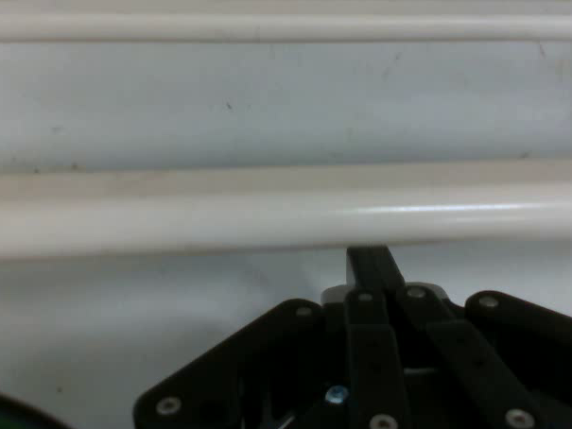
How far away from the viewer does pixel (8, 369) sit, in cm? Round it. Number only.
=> 21
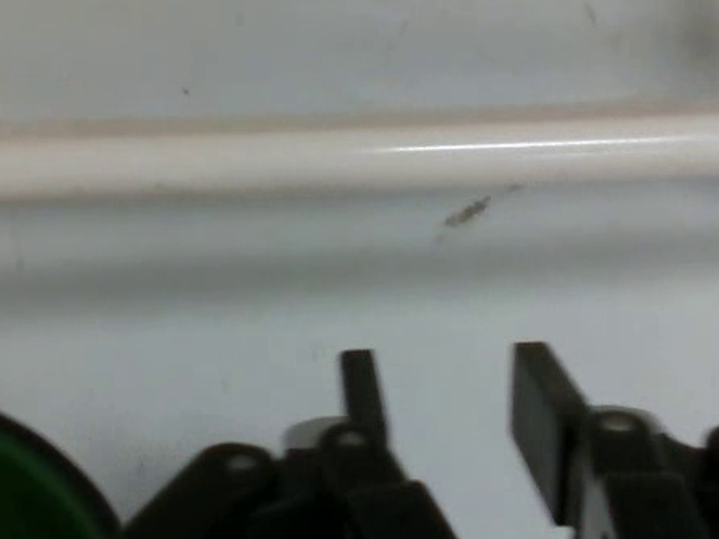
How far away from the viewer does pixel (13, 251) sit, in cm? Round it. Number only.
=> 28
